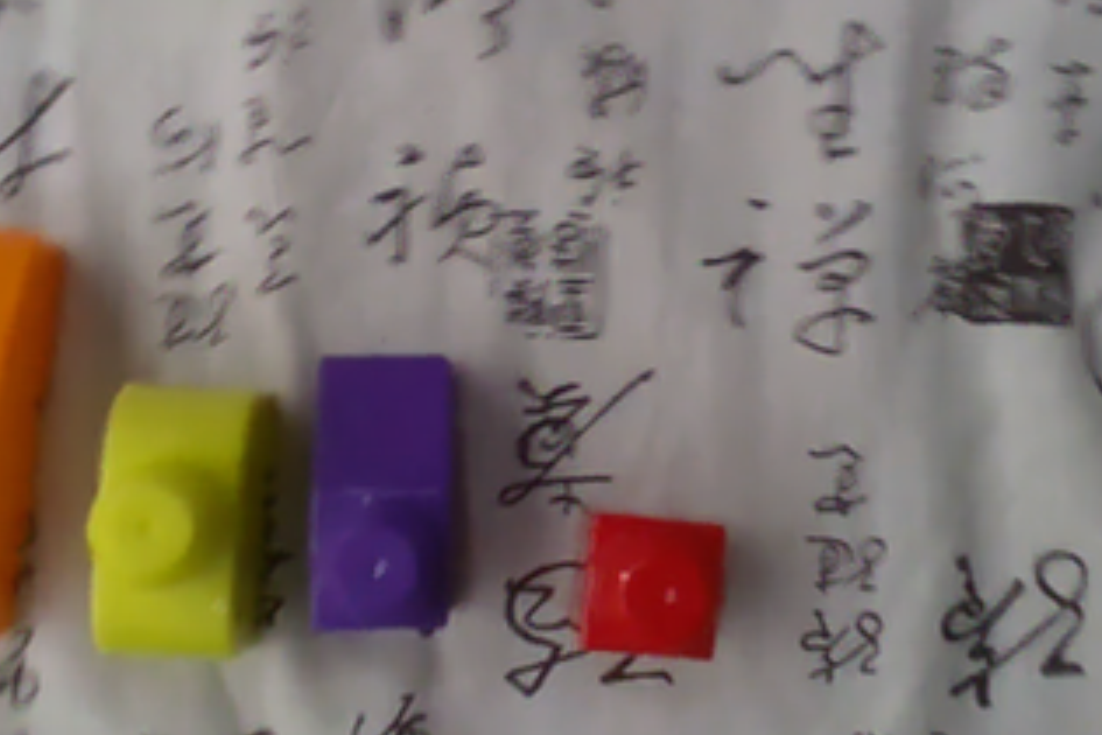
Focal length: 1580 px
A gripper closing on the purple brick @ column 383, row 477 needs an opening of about three centimetres.
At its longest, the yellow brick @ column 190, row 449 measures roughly six centimetres.
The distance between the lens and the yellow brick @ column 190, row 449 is thirty-five centimetres.
